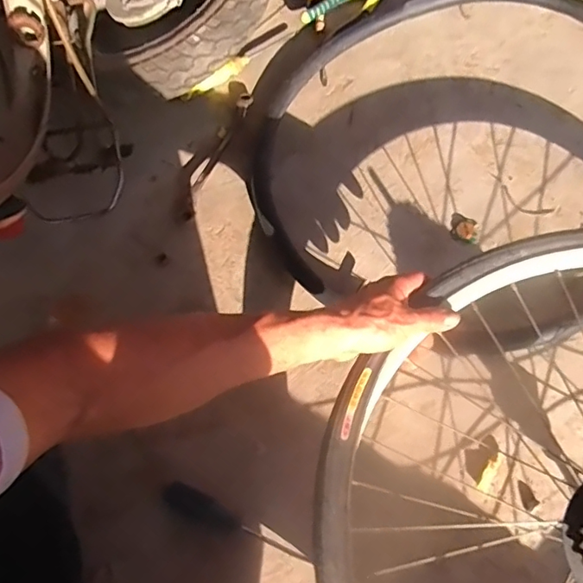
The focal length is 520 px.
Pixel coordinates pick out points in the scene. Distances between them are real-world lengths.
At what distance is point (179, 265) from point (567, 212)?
1.733ft

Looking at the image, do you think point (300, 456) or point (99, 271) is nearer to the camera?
point (300, 456)

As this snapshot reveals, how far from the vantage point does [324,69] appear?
81.8 centimetres

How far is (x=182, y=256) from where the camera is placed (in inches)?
28.99

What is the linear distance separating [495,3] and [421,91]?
0.20 metres

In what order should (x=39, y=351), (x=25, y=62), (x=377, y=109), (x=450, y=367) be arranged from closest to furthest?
1. (x=39, y=351)
2. (x=450, y=367)
3. (x=25, y=62)
4. (x=377, y=109)

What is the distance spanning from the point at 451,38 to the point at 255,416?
64.2 centimetres

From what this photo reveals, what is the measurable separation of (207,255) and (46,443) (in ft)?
1.38

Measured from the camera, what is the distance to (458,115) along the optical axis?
77.0 centimetres

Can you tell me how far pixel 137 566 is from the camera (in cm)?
59.0

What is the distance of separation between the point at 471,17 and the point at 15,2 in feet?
2.13

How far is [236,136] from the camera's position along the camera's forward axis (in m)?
0.80

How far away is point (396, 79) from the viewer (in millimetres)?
812

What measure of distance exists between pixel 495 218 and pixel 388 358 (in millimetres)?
293

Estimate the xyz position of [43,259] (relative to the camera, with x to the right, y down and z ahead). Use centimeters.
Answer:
(-36.3, -4.6, 78.3)

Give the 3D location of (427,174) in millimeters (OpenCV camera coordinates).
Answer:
(193, -165, 736)

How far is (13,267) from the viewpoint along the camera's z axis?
0.80 meters

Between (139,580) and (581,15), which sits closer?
(139,580)

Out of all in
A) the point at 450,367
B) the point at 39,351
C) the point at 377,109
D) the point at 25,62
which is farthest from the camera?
the point at 377,109

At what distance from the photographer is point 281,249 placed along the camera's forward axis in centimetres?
70.7

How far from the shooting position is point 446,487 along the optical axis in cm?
56.7

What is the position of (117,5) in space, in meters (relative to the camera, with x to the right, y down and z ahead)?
(-0.263, -0.432, 0.826)

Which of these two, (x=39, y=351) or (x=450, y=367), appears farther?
(x=450, y=367)
